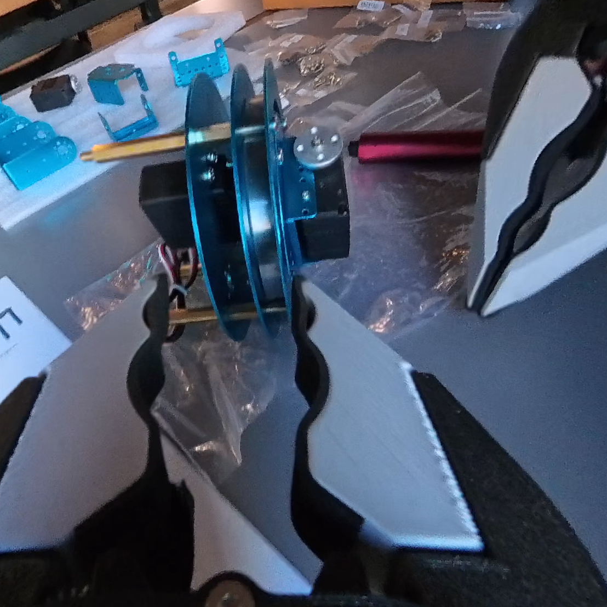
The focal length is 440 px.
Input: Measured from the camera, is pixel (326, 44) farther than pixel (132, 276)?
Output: yep
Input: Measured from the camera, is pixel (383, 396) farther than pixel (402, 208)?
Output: nope
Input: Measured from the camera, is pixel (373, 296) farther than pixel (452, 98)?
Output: nope
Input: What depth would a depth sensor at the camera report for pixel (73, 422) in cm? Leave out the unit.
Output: 7.4
